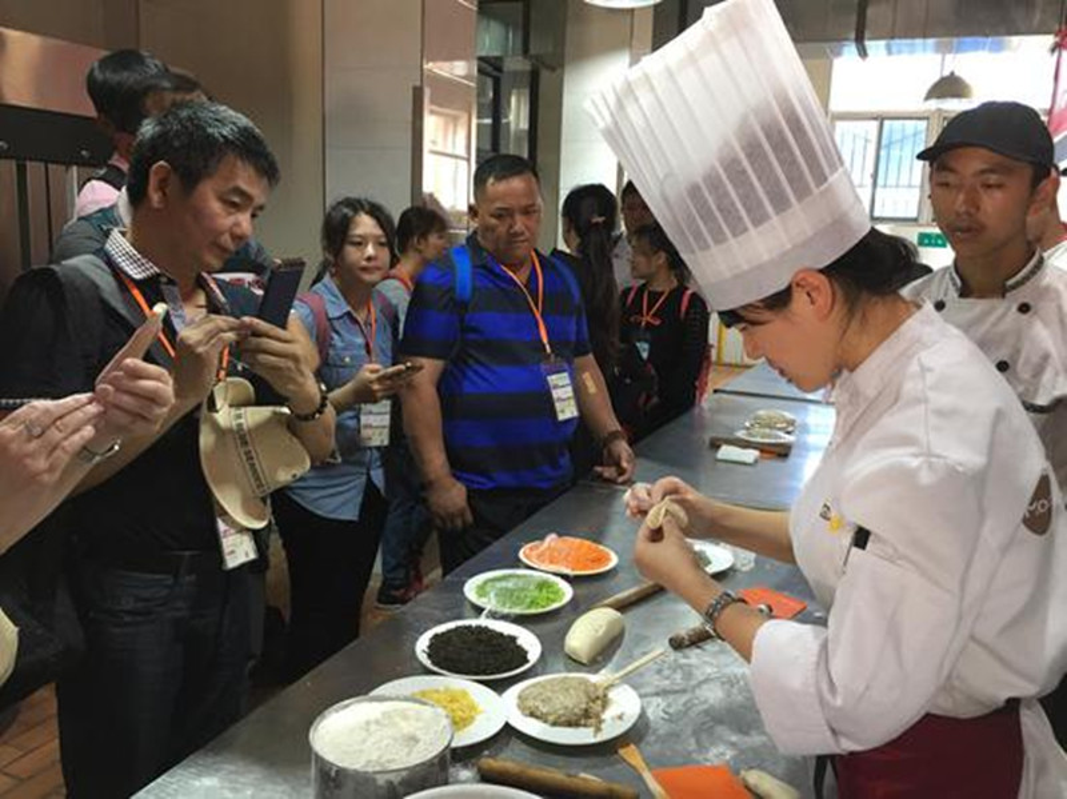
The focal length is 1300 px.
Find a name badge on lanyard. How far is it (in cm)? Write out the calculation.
Pixel: (550, 360)
Edge pixels: (530, 254), (568, 418)
Apparent span = sqrt((568 - 530)^2 + (418 - 254)^2) = 168 px
Actual span: about 36.9 cm
Distance from the camera = focal length * actual span / apparent span = 1300 * 36.9 / 168 = 285.5 cm
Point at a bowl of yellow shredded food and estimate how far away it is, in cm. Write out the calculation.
Pixel: (456, 703)
Edge pixels: (384, 683), (504, 723)
Apparent span = sqrt((504 - 384)^2 + (723 - 683)^2) = 126 px
Actual span: about 17.9 cm
Distance from the camera = focal length * actual span / apparent span = 1300 * 17.9 / 126 = 184.7 cm
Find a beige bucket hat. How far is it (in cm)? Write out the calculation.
Pixel: (247, 451)
Edge pixels: (232, 378), (262, 526)
Apparent span = sqrt((262 - 232)^2 + (526 - 378)^2) = 151 px
Actual span: about 24.1 cm
Distance from the camera = focal length * actual span / apparent span = 1300 * 24.1 / 151 = 207.5 cm
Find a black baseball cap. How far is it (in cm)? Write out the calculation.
Pixel: (996, 134)
Edge pixels: (915, 156), (1051, 136)
Apparent span = sqrt((1051 - 915)^2 + (156 - 136)^2) = 137 px
Actual span: about 24.3 cm
Distance from the camera = focal length * actual span / apparent span = 1300 * 24.3 / 137 = 230.6 cm
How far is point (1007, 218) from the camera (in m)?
2.339
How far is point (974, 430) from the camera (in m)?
1.536
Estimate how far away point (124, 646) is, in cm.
200.4
